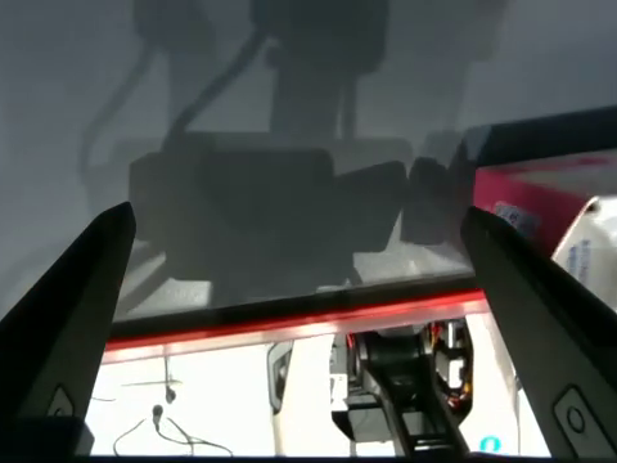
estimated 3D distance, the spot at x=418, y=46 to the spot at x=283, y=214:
7.5cm
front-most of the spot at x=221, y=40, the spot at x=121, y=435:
The spot at x=221, y=40
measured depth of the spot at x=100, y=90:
14.3cm
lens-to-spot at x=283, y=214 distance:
15.9cm
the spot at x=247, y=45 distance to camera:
14.6cm
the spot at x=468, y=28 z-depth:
15.4cm
